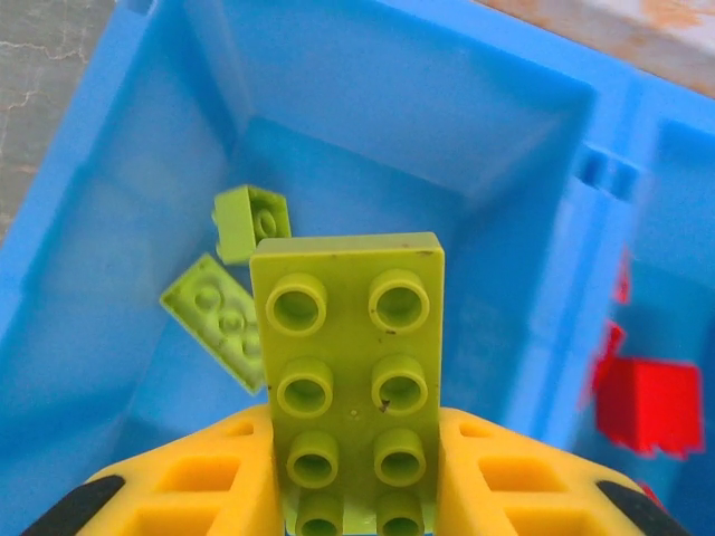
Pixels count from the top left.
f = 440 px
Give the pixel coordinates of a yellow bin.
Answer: I can't see the yellow bin here.
